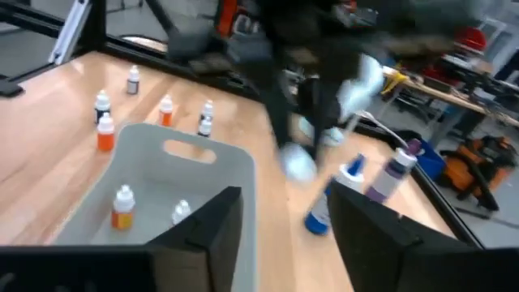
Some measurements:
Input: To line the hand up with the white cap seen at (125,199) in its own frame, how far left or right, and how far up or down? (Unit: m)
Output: Left: 0.133m; down: 0.072m.
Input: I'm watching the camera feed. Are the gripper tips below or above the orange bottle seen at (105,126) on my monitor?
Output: Below.
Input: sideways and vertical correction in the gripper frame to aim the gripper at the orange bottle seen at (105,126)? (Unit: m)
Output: Left: 0.198m; down: 0.032m.
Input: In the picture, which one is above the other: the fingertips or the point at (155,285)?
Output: The fingertips.
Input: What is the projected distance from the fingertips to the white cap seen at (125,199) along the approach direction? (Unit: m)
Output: 0.109m.
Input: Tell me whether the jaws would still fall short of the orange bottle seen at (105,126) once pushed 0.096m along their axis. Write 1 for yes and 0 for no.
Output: 1
